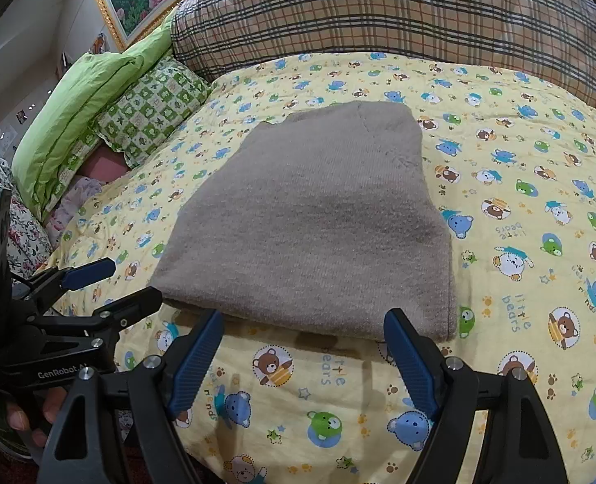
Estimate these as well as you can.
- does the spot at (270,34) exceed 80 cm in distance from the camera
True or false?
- false
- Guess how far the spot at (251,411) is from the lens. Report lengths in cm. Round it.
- 15 cm
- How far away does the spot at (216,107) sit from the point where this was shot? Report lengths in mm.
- 530 mm
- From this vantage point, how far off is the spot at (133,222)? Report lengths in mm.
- 347 mm
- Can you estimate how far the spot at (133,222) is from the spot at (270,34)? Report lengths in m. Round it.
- 0.51 m
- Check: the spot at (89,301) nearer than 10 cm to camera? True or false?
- false
